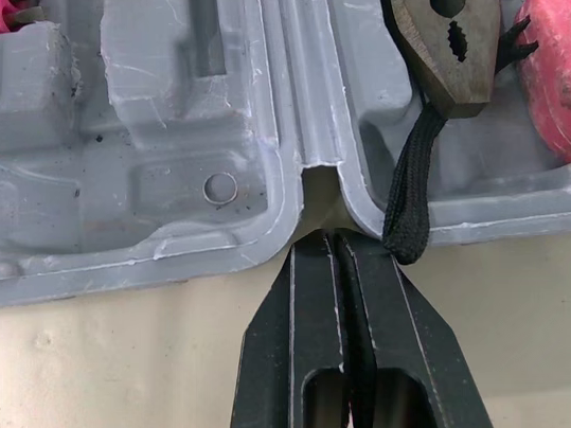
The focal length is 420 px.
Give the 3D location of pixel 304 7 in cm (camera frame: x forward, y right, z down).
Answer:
(9.6, 0.4, -4.8)

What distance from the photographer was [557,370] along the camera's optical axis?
0.309 ft

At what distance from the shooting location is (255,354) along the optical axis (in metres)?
0.061

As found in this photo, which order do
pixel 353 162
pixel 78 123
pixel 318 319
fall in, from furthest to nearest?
pixel 78 123 → pixel 353 162 → pixel 318 319

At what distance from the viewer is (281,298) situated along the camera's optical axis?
2.85 inches

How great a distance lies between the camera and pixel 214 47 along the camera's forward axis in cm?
10.6

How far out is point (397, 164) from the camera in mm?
89

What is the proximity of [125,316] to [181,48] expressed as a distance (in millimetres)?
66

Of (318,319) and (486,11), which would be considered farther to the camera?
(486,11)

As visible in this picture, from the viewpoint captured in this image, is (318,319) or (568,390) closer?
(318,319)

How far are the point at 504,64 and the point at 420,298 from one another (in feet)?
0.231

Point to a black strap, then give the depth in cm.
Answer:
(410, 198), 8.1 cm

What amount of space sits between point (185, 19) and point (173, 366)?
83mm

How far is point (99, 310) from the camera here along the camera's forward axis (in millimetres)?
101

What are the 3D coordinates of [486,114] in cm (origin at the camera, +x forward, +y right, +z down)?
(10.5, 5.1, -2.5)

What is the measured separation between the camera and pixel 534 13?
0.097 meters

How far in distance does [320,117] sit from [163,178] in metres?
0.042

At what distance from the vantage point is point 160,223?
0.100 meters
